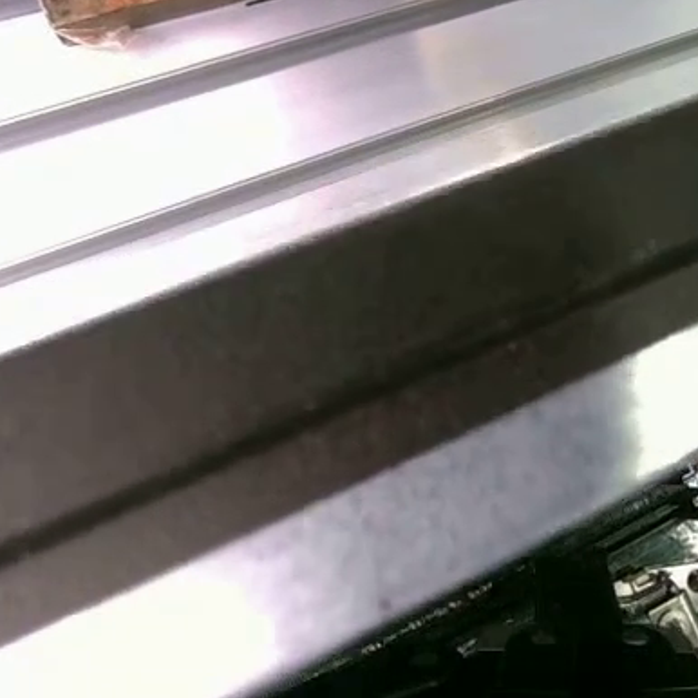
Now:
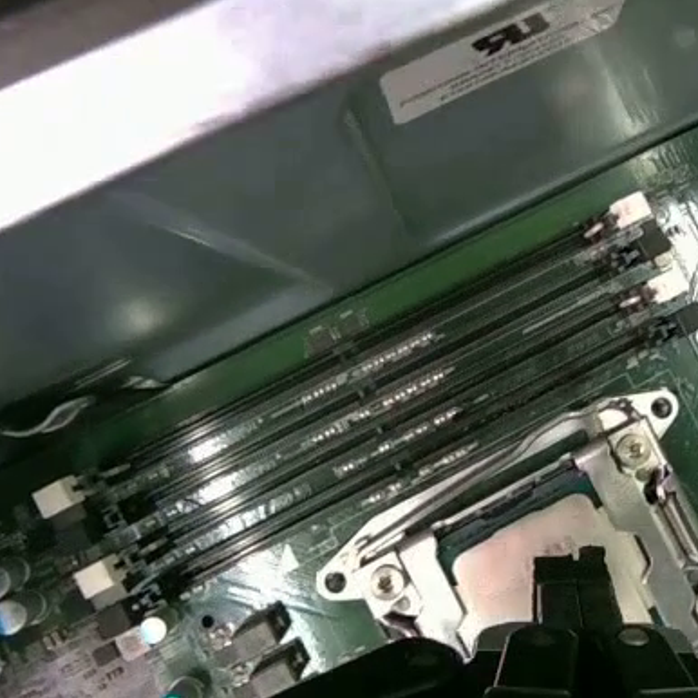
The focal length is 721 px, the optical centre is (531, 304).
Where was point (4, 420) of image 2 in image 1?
hidden
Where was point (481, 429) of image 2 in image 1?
[519, 603]
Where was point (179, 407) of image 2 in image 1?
hidden
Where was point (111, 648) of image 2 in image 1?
out of view
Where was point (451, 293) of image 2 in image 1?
hidden
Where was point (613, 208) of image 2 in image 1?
hidden
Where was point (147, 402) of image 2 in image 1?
hidden
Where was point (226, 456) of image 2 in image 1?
hidden
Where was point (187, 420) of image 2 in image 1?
hidden
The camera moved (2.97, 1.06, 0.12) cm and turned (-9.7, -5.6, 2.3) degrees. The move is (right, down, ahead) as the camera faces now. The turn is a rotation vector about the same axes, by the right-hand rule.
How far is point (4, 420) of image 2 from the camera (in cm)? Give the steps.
Match in image 1: hidden, so can't triangulate
Depth ≈ 14.8 cm
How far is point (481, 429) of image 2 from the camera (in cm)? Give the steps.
Match in image 1: (519, 603)
Lens distortion: small
With the camera's turn undone = (519, 603) rotated by (9.7, 5.6, -2.3) degrees = (598, 468)
Parallax in x = 598 - 481 = 117 px
Pixels from centre = 598 - 531 = 67 px
Depth = (focal length * move right - pixels from centre * move ahead) / parallax = (721 * 2.97 - 67 * 0.12) / 117 = (2141.37 - 8.04) / 117 = 2133.33 / 117 = 18.2 cm
